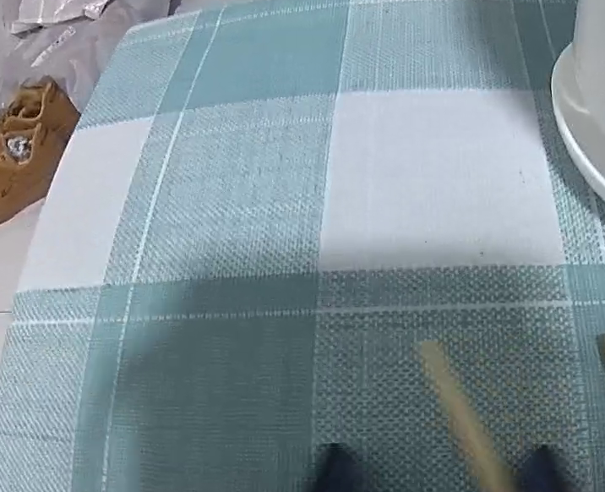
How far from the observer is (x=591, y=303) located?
0.12m

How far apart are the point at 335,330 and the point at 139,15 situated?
988 mm

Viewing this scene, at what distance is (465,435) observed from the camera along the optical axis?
11.4 centimetres

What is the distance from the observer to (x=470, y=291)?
0.13 m

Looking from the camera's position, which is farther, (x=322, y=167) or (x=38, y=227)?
(x=38, y=227)

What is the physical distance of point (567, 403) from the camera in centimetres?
11.2

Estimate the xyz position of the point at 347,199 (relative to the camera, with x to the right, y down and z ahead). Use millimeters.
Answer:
(13, -14, 158)

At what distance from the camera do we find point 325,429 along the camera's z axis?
12.4 centimetres

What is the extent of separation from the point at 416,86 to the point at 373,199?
0.05 metres

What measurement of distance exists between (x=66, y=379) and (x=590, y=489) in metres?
0.15

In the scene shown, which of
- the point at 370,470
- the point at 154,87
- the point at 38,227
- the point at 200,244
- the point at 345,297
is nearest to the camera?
the point at 370,470

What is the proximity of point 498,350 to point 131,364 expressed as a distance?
0.341 ft

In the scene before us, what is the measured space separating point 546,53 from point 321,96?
0.288 ft

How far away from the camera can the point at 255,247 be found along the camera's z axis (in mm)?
157

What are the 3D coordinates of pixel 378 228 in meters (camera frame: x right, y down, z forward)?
(0.022, -0.005, 0.151)

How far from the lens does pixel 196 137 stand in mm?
188

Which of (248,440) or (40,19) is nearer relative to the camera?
(248,440)

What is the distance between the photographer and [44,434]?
0.464ft

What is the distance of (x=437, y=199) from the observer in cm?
15.1

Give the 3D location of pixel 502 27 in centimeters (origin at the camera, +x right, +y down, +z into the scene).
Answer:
(7.5, -9.3, 19.0)

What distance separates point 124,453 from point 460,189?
124 millimetres

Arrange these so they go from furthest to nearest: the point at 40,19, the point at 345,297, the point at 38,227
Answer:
the point at 40,19
the point at 38,227
the point at 345,297

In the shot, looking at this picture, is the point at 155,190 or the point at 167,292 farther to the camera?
the point at 155,190
